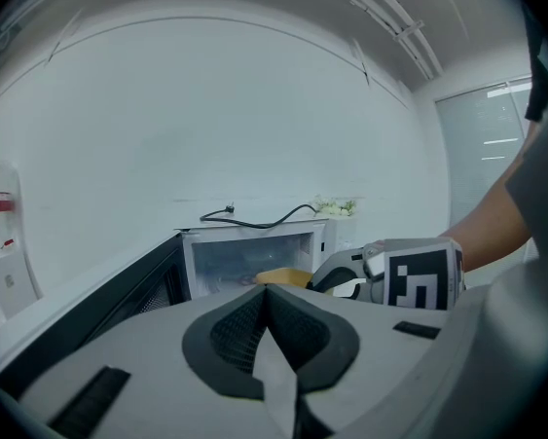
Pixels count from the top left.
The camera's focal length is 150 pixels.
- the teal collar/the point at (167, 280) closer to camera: Can't see any teal collar.
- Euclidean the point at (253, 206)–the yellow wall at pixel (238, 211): Not in frame.
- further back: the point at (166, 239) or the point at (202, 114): The point at (202, 114).
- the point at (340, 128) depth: 76cm.
